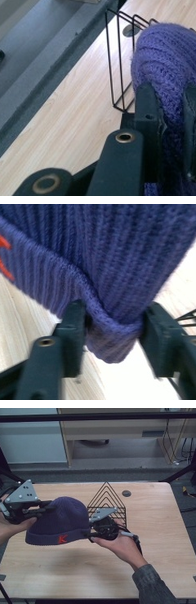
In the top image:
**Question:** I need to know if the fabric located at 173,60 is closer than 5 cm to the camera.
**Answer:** Nope.

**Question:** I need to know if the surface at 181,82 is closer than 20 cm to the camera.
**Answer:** Yep.

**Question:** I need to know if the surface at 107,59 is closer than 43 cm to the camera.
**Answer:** Nope.

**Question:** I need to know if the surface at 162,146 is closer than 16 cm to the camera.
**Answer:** Yep.

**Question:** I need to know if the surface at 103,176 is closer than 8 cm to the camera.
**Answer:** Yep.

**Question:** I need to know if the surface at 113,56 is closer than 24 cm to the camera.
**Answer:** Nope.

